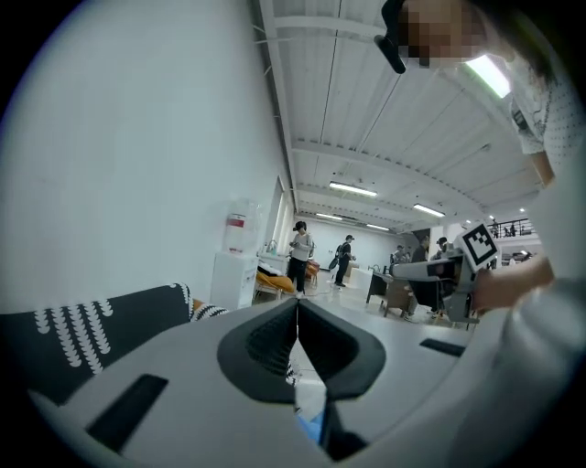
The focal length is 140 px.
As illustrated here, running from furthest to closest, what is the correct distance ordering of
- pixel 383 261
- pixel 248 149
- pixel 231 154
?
pixel 383 261 → pixel 248 149 → pixel 231 154

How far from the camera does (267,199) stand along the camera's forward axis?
222.5cm

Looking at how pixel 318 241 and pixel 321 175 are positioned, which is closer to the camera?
pixel 321 175

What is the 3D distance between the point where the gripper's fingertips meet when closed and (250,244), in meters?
1.143

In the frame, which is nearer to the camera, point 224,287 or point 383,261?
point 224,287

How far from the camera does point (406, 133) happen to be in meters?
1.492

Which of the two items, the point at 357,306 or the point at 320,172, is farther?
the point at 320,172

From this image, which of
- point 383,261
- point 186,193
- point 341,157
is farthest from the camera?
point 383,261

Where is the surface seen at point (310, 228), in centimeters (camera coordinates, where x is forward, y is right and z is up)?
(478.0, 47.8, 29.8)

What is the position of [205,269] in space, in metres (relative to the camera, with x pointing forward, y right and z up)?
(0.933, -0.700, -0.250)

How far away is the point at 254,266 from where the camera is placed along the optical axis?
122.0cm

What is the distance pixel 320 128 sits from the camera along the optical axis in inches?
74.44

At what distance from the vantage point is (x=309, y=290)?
10.821 feet

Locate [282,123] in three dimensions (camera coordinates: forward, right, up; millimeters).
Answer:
(1684, -213, 1649)

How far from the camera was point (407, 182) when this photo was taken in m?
2.661

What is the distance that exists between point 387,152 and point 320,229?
3.133 meters

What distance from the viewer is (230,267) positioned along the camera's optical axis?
1.029 meters

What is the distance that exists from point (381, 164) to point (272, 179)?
6.739ft

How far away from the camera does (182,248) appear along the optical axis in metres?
0.686

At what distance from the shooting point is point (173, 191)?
55.6 centimetres

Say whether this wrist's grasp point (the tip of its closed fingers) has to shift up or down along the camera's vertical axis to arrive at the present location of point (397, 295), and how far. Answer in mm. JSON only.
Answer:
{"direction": "down", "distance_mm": 1093}

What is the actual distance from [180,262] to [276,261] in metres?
1.536

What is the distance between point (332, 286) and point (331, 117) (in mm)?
4134

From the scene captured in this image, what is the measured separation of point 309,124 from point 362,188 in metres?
1.898

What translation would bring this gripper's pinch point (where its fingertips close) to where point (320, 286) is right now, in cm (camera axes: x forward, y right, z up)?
(372.4, 65.1, -139.3)

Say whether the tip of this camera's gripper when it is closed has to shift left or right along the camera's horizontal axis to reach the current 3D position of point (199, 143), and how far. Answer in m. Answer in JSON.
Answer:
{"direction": "left", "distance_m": 0.590}

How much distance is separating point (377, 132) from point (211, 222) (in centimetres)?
255.8
